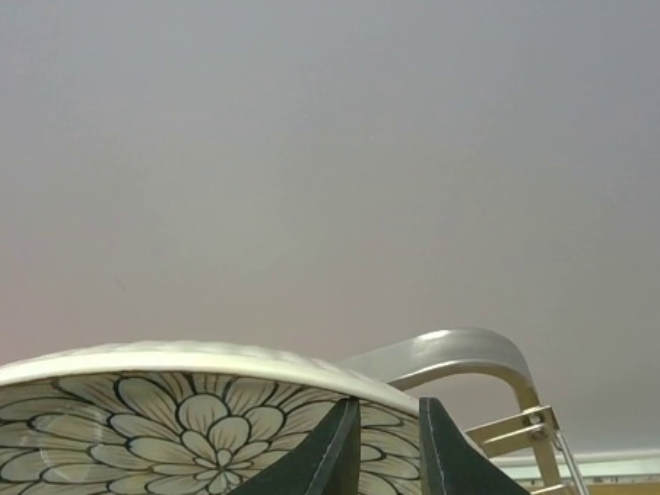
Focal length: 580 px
Is the floral plate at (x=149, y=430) inside 6 centimeters of the manipulator's finger tips?
Answer: no
